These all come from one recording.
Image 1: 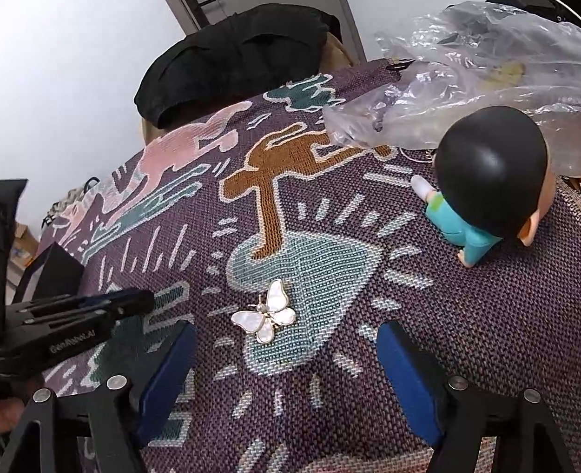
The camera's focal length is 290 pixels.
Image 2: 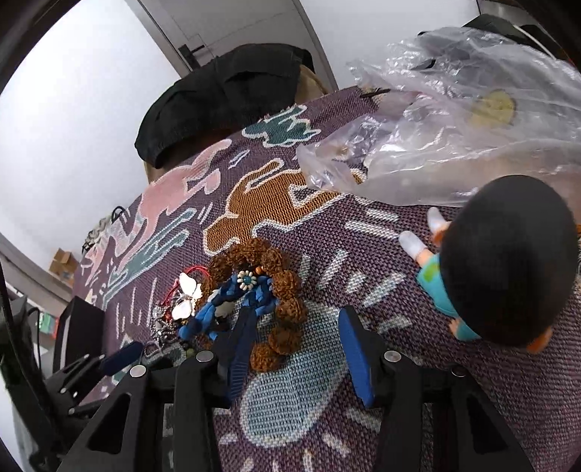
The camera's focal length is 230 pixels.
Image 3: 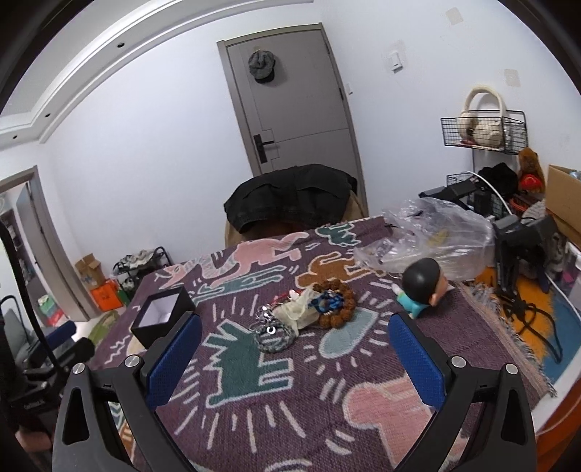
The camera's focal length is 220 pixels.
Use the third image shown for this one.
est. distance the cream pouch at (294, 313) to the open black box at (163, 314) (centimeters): 33.4
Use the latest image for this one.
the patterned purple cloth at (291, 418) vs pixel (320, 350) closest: patterned purple cloth at (291, 418)
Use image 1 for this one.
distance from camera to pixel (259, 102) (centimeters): 39.0
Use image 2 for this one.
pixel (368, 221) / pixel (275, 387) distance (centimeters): 13.5
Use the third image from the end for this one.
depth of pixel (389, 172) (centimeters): 22.1
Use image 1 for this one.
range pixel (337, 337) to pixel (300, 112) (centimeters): 28.8
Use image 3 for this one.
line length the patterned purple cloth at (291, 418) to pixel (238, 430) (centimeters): 6.8
